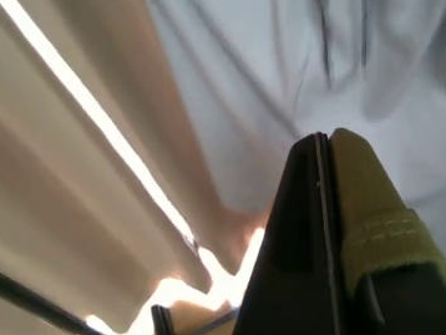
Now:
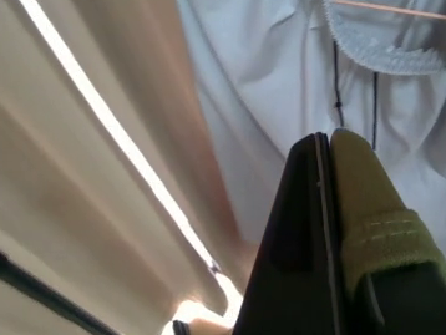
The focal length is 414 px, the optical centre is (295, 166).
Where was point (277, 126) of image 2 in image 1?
[243, 39]
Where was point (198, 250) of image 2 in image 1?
[172, 221]
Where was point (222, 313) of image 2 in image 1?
[206, 291]
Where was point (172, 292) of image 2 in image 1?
[148, 270]
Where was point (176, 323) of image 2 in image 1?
[155, 308]
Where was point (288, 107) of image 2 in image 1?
[254, 9]
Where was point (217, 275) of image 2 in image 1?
[199, 251]
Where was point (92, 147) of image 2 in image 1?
[18, 79]
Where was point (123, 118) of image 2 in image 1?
[50, 37]
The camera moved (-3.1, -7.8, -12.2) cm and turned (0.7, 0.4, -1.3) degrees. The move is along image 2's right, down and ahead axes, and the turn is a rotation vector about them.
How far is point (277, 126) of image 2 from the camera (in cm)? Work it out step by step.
Same point in image 1: (243, 39)
Lens distortion: small
Without the rotation = (243, 39) rotated by (-0.7, -0.4, 1.3) degrees = (243, 43)
Shift in y = 43 − 126 = -83 px
Pixels from centre = 43 − 166 = -123 px
Depth = (focal length × move down − pixels from centre × move ahead) ÷ shift = (414 × (-7.8) − (-123) × (-12.2)) ÷ (-83) = (-3229.2 − 1500.6) ÷ (-83) = -4729.8 ÷ (-83) = 57.0 cm
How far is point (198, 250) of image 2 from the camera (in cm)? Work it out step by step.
Same point in image 1: (172, 221)
Lens distortion: small
Without the rotation = (172, 221) rotated by (-0.7, -0.4, 1.3) degrees = (167, 223)
Shift in x = 167 − 198 = -31 px
Pixels from centre = 167 − 295 = -128 px
Depth = (focal length × move right − pixels from centre × move ahead) ÷ shift = (414 × (-3.1) − (-128) × (-12.2)) ÷ (-31) = (-1283.4 − 1561.6) ÷ (-31) = -2845 ÷ (-31) = 91.8 cm
